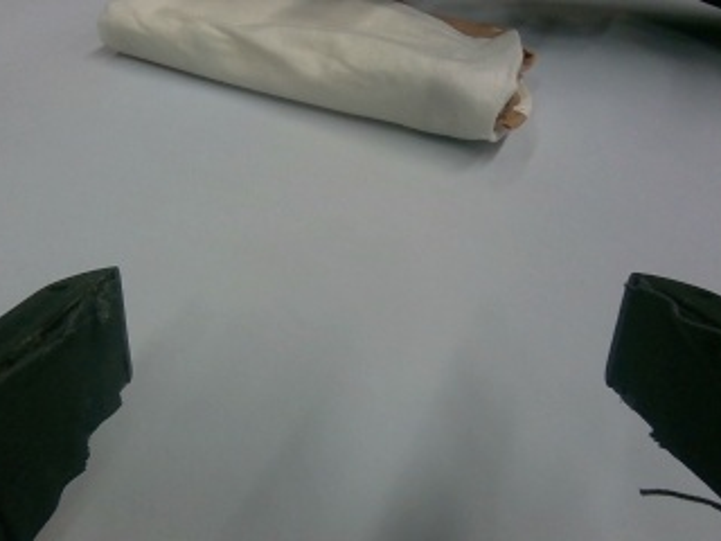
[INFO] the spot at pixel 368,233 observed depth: 18.9 cm
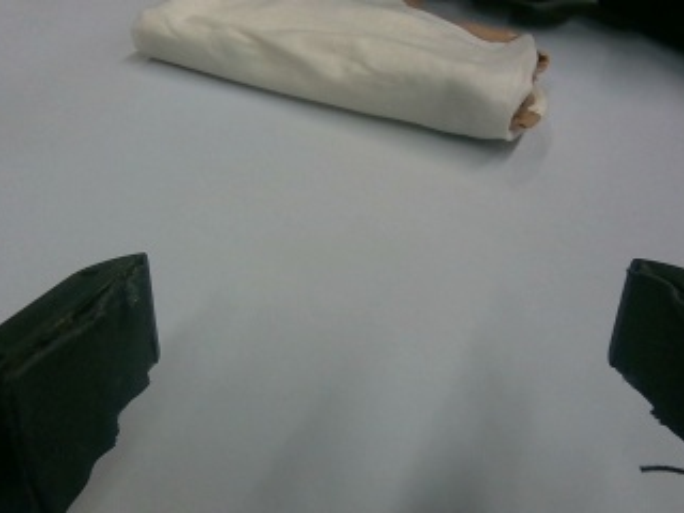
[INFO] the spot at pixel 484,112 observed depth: 21.0 cm
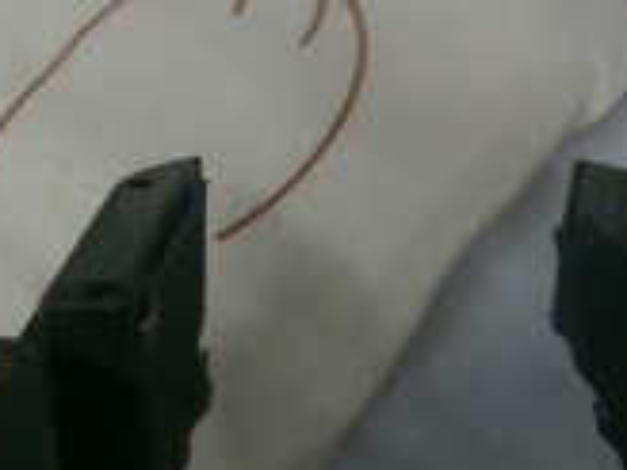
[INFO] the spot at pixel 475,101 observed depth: 13.0 cm
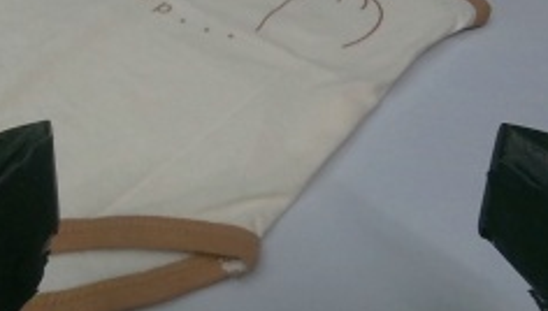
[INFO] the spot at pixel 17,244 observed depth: 6.7 cm
